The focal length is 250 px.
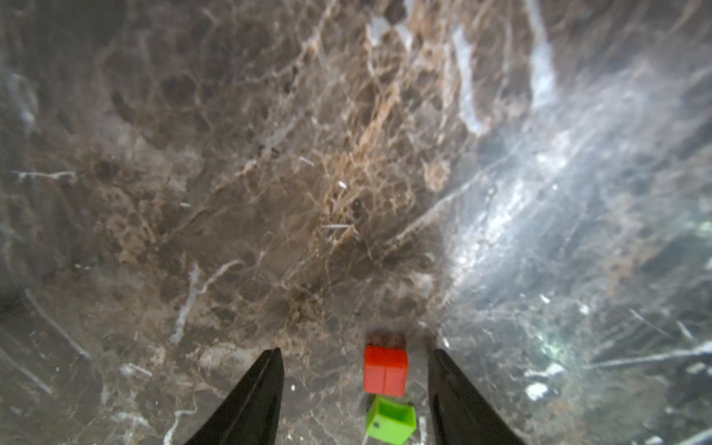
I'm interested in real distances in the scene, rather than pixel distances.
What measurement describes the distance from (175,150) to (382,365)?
0.328ft

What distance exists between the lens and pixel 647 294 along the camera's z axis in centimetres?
8.0

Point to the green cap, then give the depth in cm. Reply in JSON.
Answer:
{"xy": [391, 419], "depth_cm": 10.7}

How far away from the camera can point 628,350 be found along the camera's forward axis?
8.9 cm

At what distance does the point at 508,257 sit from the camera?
0.263 feet

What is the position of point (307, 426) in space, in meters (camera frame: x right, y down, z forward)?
(-0.023, 0.099, 0.129)

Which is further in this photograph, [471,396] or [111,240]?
[111,240]

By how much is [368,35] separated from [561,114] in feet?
0.172

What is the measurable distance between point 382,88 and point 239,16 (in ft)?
0.131

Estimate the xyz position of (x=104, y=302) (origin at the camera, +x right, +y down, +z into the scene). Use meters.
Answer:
(-0.110, 0.033, 0.110)

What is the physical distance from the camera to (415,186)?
7.5 centimetres

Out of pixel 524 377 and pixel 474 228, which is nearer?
pixel 474 228

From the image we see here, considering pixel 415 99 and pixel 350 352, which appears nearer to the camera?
pixel 415 99

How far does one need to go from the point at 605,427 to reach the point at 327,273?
134 millimetres

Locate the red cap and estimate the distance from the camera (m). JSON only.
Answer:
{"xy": [385, 370], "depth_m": 0.095}

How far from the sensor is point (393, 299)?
0.092m

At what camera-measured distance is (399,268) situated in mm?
86

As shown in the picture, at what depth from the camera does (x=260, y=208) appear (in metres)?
0.083

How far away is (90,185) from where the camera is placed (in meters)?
0.087
